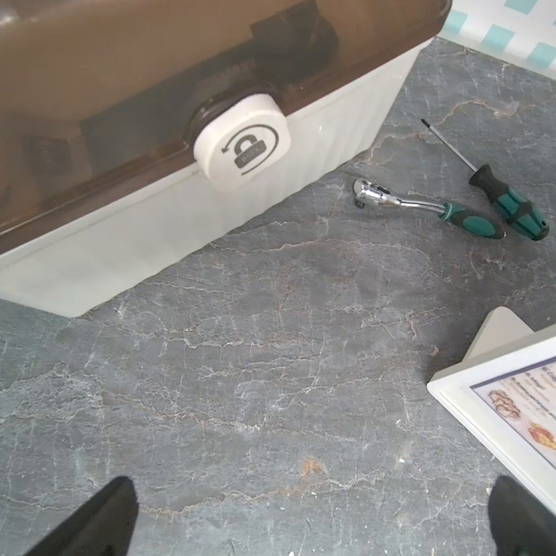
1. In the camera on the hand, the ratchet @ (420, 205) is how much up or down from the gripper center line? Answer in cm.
Up by 0.6cm
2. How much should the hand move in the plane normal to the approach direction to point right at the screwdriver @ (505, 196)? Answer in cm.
Right by 18.9cm and up by 1.1cm
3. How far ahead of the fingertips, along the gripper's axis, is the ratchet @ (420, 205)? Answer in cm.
27.1cm
